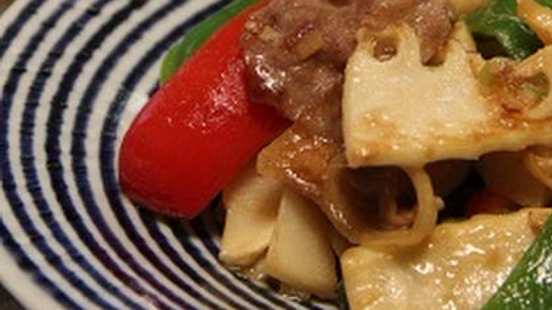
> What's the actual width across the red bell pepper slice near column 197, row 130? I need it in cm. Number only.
2.2
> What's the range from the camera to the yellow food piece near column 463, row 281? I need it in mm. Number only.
416
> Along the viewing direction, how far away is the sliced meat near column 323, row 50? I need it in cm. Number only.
43.5
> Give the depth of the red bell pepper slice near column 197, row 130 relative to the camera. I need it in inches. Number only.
17.1
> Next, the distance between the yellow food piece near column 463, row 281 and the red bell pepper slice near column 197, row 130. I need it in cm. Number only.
6.0
